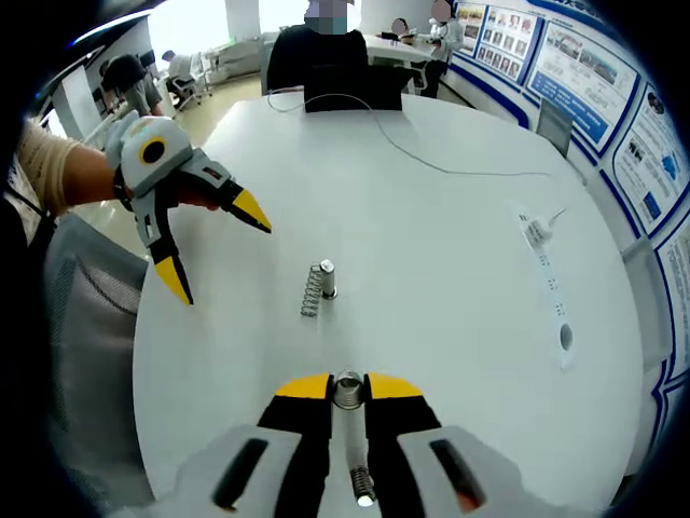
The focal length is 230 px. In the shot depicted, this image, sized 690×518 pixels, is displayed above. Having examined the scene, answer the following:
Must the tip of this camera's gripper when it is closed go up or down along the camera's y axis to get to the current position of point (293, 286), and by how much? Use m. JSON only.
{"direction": "up", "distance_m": 0.042}

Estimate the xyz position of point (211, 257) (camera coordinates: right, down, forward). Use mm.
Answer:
(-164, -11, 236)

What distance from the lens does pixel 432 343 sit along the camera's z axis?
205 millimetres

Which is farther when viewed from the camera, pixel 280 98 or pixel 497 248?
pixel 280 98

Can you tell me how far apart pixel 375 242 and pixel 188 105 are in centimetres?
403.7

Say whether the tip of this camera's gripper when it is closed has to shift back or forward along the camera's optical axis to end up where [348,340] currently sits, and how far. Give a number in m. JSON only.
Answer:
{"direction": "forward", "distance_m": 0.079}

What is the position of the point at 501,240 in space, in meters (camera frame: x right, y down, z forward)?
(0.218, -0.038, 0.271)

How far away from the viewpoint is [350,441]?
0.523 feet

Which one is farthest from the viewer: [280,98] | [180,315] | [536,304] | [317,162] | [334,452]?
[280,98]

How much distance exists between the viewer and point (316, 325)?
20.9 cm

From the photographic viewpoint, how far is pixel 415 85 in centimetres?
156.0

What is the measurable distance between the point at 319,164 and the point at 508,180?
359 mm

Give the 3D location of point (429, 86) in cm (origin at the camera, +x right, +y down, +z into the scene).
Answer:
(77.9, -174.5, 158.9)

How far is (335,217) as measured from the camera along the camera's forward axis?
0.882 feet

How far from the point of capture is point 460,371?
0.630 ft

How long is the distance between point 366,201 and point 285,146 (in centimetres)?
18.7

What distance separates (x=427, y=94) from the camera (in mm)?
1674

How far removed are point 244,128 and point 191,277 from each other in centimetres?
34.0

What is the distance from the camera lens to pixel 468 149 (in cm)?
37.6

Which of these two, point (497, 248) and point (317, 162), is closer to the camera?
point (497, 248)

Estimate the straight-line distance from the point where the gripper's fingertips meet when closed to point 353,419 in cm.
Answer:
8.7

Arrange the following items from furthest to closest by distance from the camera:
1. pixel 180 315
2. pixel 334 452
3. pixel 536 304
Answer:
pixel 536 304 > pixel 180 315 > pixel 334 452

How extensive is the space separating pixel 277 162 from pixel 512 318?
39.6cm

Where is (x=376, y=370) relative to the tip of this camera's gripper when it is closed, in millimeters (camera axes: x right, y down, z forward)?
(21, 33, 66)

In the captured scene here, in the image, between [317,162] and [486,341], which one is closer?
[486,341]

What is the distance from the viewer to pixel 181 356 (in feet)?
0.590

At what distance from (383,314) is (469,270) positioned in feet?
0.400
